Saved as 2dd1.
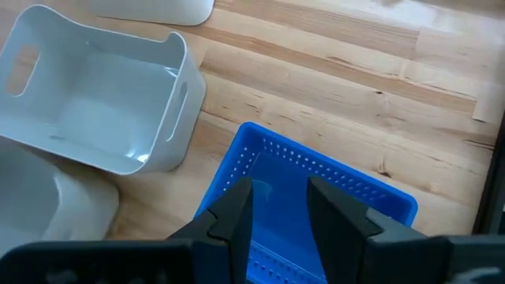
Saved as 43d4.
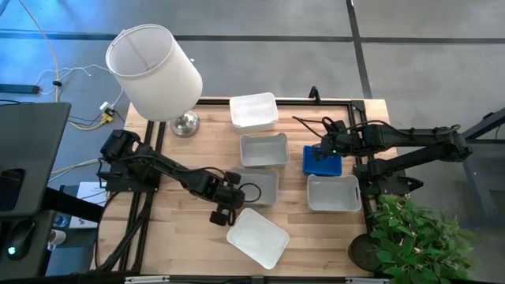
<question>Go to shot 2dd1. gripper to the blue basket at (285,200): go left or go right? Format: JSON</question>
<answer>{"answer": "right"}</answer>
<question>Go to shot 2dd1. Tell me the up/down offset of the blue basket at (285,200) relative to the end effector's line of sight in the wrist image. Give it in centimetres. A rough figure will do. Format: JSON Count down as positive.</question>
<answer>{"down_cm": 10}</answer>
